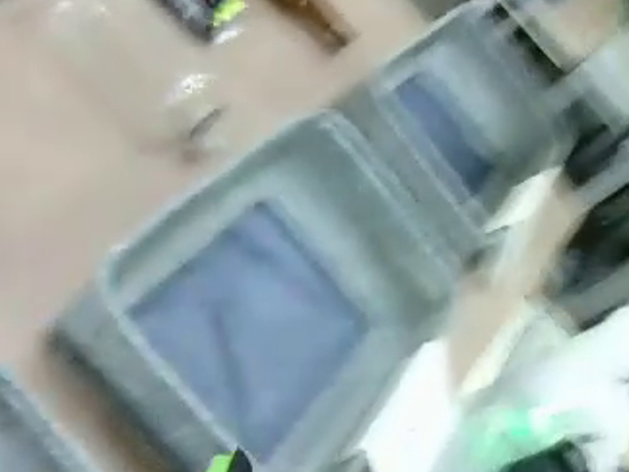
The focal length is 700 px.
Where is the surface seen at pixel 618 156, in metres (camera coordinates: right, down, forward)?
(0.803, -0.226, 1.756)

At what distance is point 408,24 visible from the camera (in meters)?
0.978

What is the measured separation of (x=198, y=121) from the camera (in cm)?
68.0

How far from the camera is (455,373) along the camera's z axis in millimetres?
684

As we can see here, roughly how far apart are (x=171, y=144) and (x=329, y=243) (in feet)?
0.569

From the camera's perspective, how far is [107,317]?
418 mm

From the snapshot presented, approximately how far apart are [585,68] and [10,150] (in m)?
1.492

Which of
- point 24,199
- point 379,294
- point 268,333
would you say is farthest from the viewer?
point 379,294

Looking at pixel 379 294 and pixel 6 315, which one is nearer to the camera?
pixel 6 315

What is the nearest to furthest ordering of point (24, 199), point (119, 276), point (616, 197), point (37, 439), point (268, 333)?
1. point (37, 439)
2. point (119, 276)
3. point (24, 199)
4. point (268, 333)
5. point (616, 197)

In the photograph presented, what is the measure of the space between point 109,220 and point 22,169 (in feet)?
0.283

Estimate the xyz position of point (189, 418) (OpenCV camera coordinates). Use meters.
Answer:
(-0.079, 0.111, 0.420)

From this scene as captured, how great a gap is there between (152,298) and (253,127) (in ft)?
0.778

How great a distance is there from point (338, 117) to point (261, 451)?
13.51 inches

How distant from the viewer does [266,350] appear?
0.583 metres

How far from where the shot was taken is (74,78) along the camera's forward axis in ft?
2.051

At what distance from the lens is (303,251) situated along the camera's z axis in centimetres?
65.2

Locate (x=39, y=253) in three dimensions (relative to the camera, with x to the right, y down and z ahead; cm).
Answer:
(-21.6, 1.0, 52.6)

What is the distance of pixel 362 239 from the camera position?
64.3 cm

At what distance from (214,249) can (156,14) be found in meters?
0.291

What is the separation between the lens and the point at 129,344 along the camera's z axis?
41.2 cm

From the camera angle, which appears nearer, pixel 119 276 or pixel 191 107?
pixel 119 276

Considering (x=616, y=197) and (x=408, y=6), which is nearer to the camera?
(x=408, y=6)
